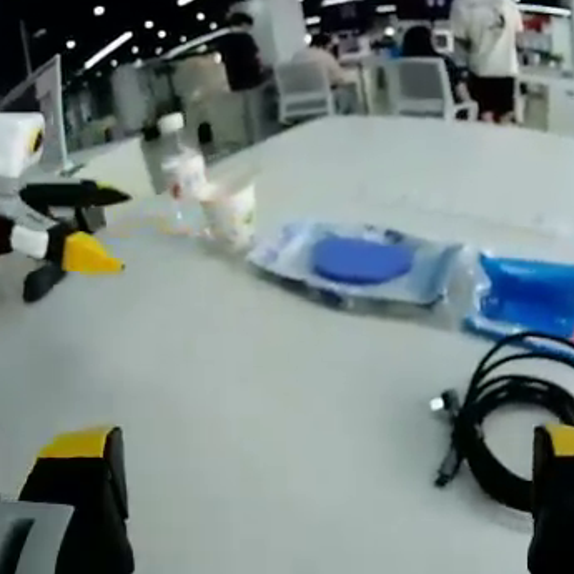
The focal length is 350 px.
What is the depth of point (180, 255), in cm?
44.1
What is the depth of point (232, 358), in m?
0.279
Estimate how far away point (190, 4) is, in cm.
376.0
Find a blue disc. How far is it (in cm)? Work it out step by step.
Pixel: (350, 260)
Edges: (311, 257), (410, 266)
Size in pixels = √((410 - 311)² + (266 - 257)²) = 99 px
Actual size ≈ 10.1 cm
Depth = focal length · actual size / size in pixels = 350 · 10.1 / 99 = 35.7 cm
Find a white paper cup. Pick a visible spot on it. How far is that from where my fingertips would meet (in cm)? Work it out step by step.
Where the fingertips would meet: pixel (355, 422), depth ≈ 12.8 cm
White paper cup: pixel (228, 202), depth ≈ 37.1 cm
Forward = object depth - fingertip depth = 37.1 - 12.8 = 24.3 cm
Right of the fingertips ≈ -11.8 cm
Down from the fingertips ≈ -13.9 cm
Straight-line distance = √(forward² + right² + down²) = √(24.3² + (-11.8)² + (-13.9)²) = 30.4 cm
